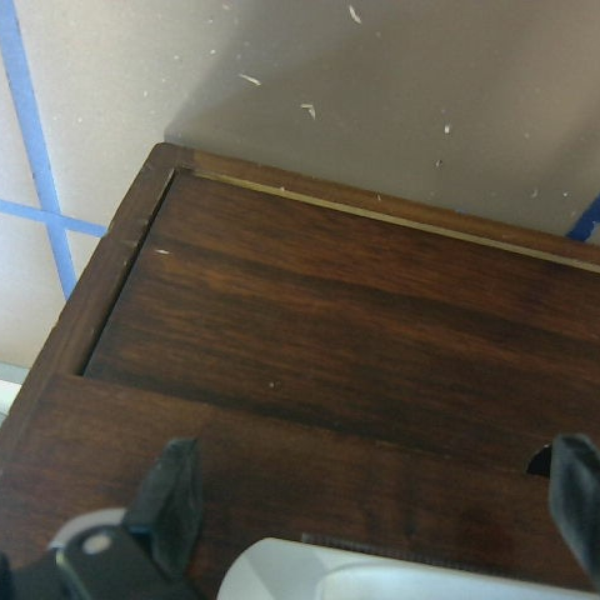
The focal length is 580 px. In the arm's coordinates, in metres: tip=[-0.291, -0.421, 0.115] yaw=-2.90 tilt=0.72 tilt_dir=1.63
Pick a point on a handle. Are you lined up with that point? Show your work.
Handle: pixel (335, 576)
Where the gripper would land if lowered straight down: (412, 154)
Gap right in the picture ≈ -0.005 m
Gap up in the picture ≈ -0.006 m
Picture right, in the arm's axes = (cos(yaw), sin(yaw)) = (cos(-2.90), sin(-2.90)) = (-0.971, -0.239)
Picture up, in the arm's axes = (-sin(yaw), cos(yaw)) = (0.239, -0.971)
Move = gap right × picture right + gap up × picture up = -0.005 × (-0.971, -0.239) + (-0.006) × (0.239, -0.971) = (0.003, 0.007) m
Goal = tip + move = (-0.291, -0.421) + (0.003, 0.007) = (-0.288, -0.414) m
Length of the move = √(0.003² + 0.007²) = 0.008 m
Lined up (within 0.02 m)? 0.008 < 0.02, so yes
